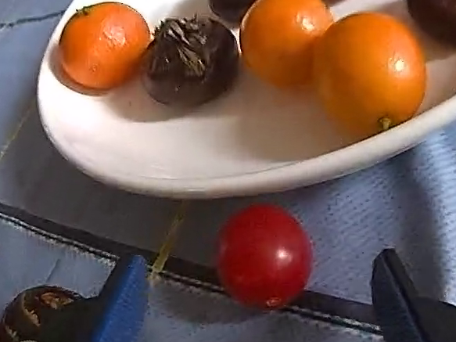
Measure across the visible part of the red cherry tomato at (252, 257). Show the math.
True size ≈ 2.7 cm
Endpoints: (216, 257), (312, 257)
Apparent size = 312 - 216 = 96 px
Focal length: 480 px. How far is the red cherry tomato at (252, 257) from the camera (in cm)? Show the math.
Depth = focal length × true size / apparent size = 480 × 2.7 / 96 = 13.5 cm
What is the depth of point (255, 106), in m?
0.19
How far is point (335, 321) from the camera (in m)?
0.13
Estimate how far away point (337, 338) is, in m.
0.13
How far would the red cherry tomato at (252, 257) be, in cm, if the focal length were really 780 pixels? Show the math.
Depth = focal length × true size / apparent size = 780 × 2.7 / 96 = 21.9 cm
